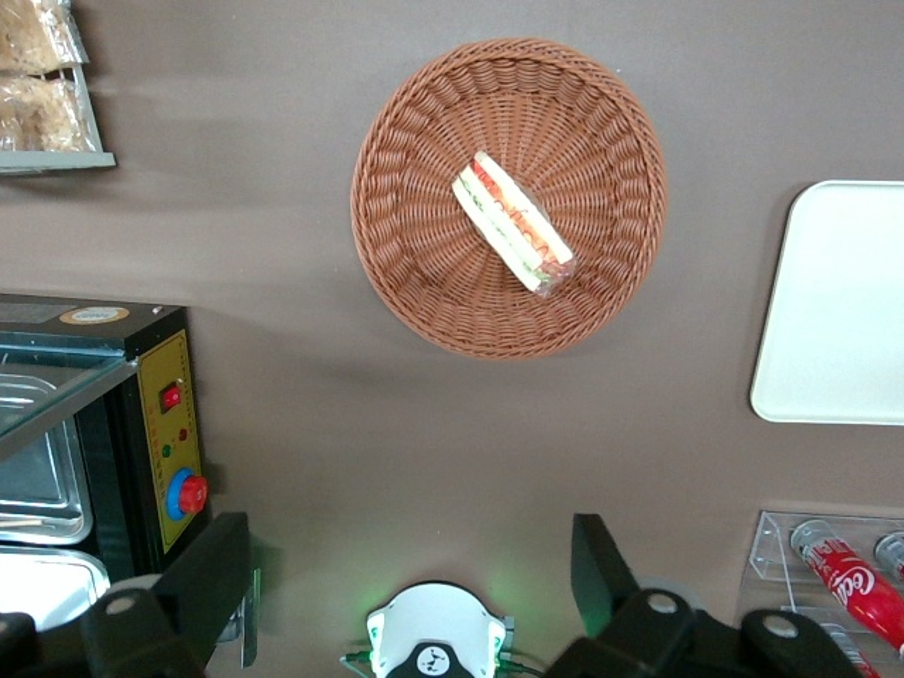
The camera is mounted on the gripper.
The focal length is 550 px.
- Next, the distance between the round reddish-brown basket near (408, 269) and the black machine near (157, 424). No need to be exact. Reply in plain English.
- The distance is about 12 inches.
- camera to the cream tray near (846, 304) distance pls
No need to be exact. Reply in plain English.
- Looks like 23 inches.
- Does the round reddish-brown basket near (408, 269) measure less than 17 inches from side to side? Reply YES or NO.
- YES.
